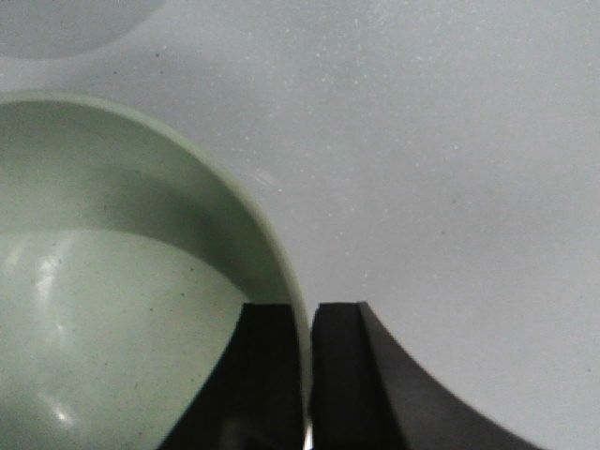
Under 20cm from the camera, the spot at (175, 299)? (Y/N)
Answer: Y
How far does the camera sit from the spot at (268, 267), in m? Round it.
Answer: roughly 0.16m
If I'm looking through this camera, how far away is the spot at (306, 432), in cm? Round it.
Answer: roughly 8cm
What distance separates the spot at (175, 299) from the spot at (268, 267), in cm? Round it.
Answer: roughly 3cm
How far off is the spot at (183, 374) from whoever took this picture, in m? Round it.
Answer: roughly 0.16m
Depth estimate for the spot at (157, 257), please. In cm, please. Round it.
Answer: roughly 16cm
